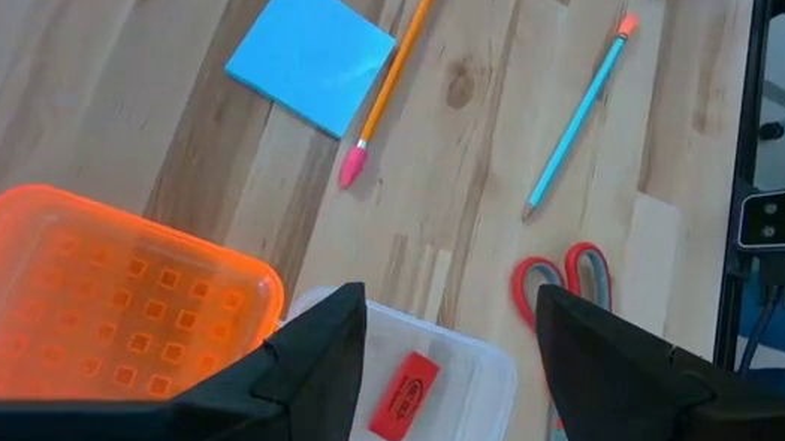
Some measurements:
Would the gripper have to move left or right to meet the red eraser? Tell me briefly. Answer: Left, I think.
Looking at the wrist feed, should the fingers be moved up or down to point at the red eraser? Tell me briefly. Answer: In the picture, down.
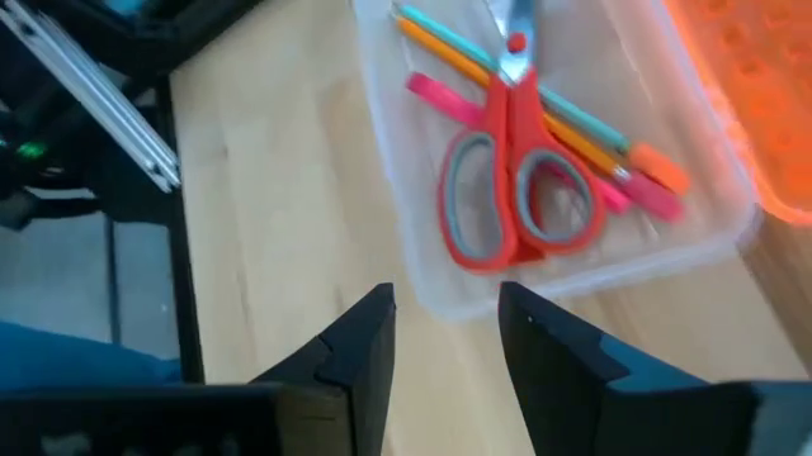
Looking at the wrist feed, should the fingers be moved up or down to point at the pink-red pen at (444,101)? Tell me briefly. Answer: In the picture, up.
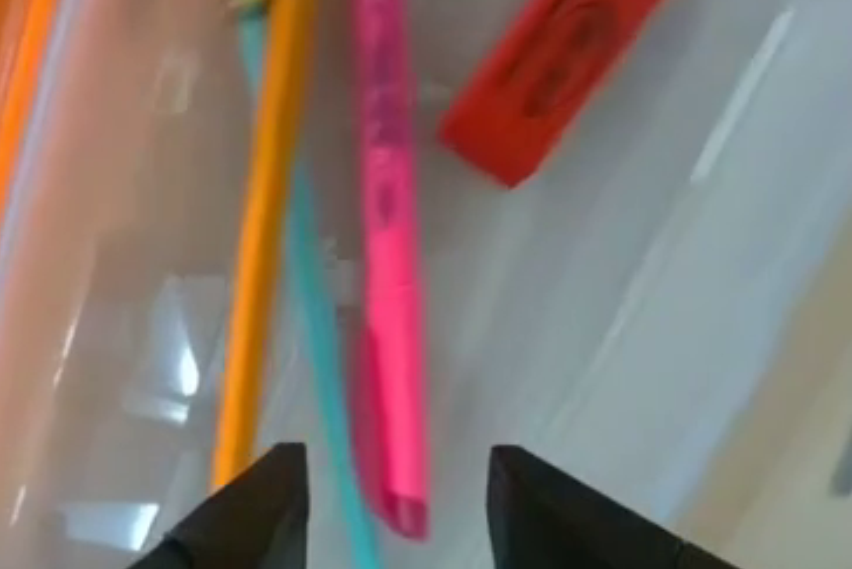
Looking at the wrist feed, should the fingers be moved up or down to point at the red eraser? Tell me briefly. Answer: In the picture, up.
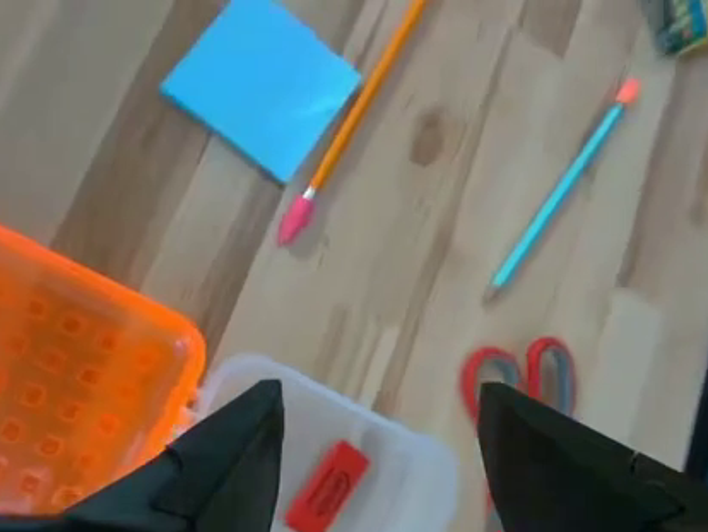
Looking at the wrist feed, should the fingers be moved up or down to point at the tiny red eraser? Tell me briefly. Answer: In the picture, down.
